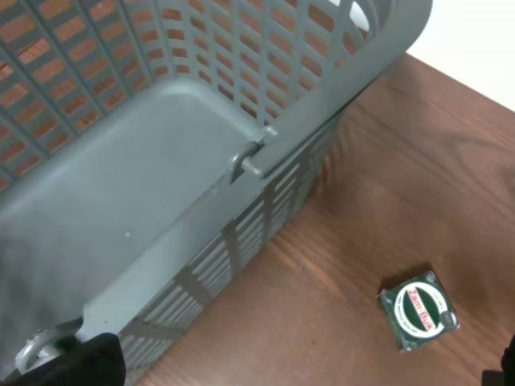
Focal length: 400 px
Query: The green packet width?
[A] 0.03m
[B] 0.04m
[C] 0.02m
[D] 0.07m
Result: [D] 0.07m
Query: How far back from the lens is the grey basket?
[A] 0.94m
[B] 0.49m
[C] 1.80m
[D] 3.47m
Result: [B] 0.49m
